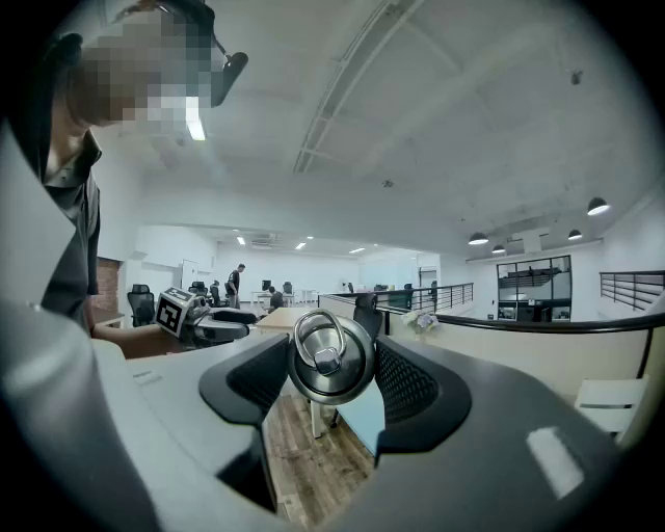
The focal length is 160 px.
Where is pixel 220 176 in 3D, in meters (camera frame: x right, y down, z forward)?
(-2.030, -1.490, 2.220)

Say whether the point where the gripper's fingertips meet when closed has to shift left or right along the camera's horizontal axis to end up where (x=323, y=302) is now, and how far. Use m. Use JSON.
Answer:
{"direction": "left", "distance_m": 0.189}

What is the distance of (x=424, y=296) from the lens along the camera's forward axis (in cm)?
448.5

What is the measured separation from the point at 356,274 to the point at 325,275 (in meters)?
1.192

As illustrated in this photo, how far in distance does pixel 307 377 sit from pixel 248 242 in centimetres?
593.7

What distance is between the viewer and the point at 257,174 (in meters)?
2.487

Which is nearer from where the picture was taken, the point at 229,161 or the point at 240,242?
the point at 229,161

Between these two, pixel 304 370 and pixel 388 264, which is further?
pixel 388 264

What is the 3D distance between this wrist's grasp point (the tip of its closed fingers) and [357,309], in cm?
159.4

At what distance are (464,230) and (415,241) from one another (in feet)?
8.387

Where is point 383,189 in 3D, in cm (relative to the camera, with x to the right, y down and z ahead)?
(120.6, -171.2, 353.4)

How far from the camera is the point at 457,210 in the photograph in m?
3.766

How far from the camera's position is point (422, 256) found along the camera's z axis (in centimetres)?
545.2

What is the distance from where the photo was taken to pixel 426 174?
2733mm

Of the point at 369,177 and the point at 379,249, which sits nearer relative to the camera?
the point at 369,177

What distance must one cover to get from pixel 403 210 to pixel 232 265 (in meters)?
5.823

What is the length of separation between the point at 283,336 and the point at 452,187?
14.317 ft

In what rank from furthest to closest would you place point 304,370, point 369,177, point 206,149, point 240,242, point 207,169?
point 240,242 → point 369,177 → point 207,169 → point 206,149 → point 304,370

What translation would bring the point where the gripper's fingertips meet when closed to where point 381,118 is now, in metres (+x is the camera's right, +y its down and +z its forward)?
(0.680, -2.058, 1.614)

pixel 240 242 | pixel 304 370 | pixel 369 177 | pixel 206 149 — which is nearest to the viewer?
pixel 304 370

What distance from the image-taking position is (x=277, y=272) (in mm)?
5453

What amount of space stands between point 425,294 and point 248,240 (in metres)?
6.296

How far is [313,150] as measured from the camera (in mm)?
2108

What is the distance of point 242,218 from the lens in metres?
2.364

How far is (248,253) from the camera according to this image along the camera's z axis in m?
5.224

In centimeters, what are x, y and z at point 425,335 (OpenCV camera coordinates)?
(66.9, 55.7, 98.7)

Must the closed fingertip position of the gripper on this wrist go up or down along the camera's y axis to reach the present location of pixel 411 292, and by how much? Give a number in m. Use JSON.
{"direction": "down", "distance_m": 0.871}
